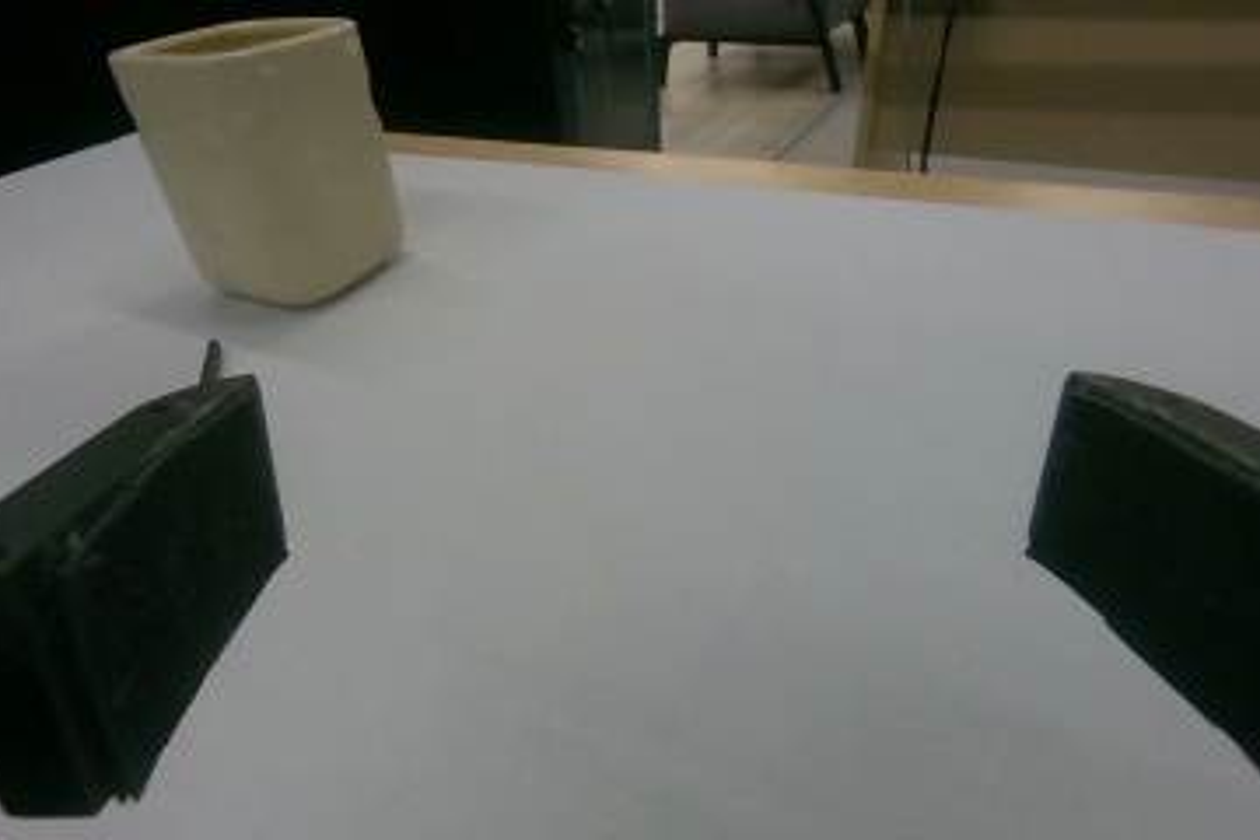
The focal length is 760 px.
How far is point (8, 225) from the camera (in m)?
0.48
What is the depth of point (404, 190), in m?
0.47
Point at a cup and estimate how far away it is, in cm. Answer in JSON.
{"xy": [243, 92], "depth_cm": 28.8}
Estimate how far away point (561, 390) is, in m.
0.28
